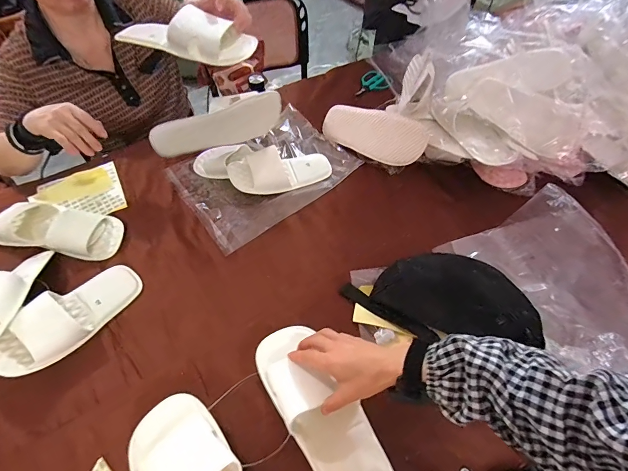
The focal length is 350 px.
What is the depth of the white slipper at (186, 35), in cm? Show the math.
Opposite edges: (132, 25), (251, 56)
Actual size across the line of sight ≈ 23.0 cm
Size in pixels = √((251 − 132)² + (56 − 25)²) = 123 px
Depth = focal length × actual size ÷ size in pixels = 350 × 23.0 ÷ 123 = 65.4 cm
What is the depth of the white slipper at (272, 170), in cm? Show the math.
Opposite edges: (230, 183), (326, 157)
Actual size across the line of sight ≈ 22.1 cm
Size in pixels = √((326 − 230)² + (183 − 157)²) = 99 px
Depth = focal length × actual size ÷ size in pixels = 350 × 22.1 ÷ 99 = 78.1 cm
